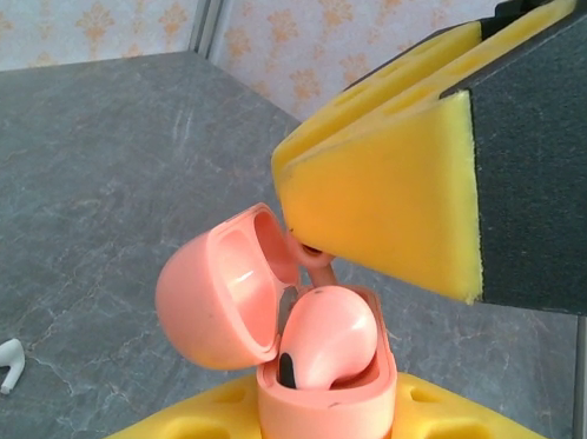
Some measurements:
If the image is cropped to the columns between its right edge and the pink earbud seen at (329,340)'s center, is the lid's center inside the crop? no
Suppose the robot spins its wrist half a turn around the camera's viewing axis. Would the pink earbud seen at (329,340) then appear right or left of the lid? left
